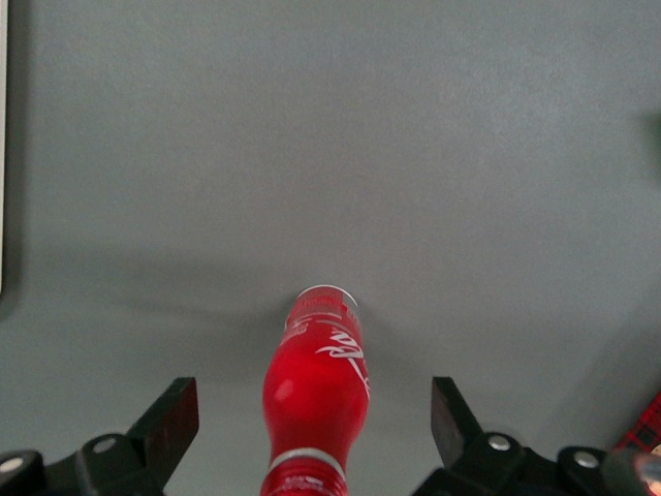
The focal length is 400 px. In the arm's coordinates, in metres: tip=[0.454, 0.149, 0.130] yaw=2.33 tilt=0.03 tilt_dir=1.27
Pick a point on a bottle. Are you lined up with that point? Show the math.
Bottle: pixel (314, 389)
Where the gripper would land: (314, 345)
Gap right in the picture ≈ 0.000 m
Gap up in the picture ≈ -0.010 m
Picture right, in the arm's axes = (cos(yaw), sin(yaw)) = (cos(2.33), sin(2.33)) = (-0.688, 0.725)
Picture up, in the arm's axes = (-sin(yaw), cos(yaw)) = (-0.725, -0.688)
Move = gap right × picture right + gap up × picture up = 0.000 × (-0.688, 0.725) + (-0.010) × (-0.725, -0.688) = (0.007, 0.007) m
Goal = tip + move = (0.454, 0.149) + (0.007, 0.007) = (0.461, 0.156) m
Distance to move = √(0.007² + 0.007²) = 0.010 m
Lined up (within 0.02 m)? 0.010 < 0.02, so yes
